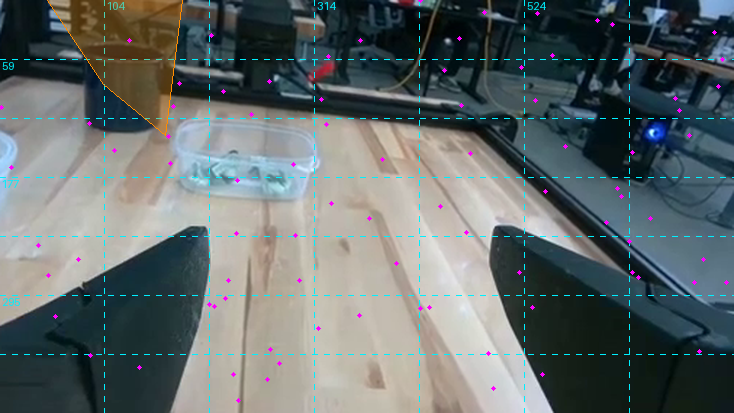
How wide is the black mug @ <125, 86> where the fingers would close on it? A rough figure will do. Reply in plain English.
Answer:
It measures about 3 in.
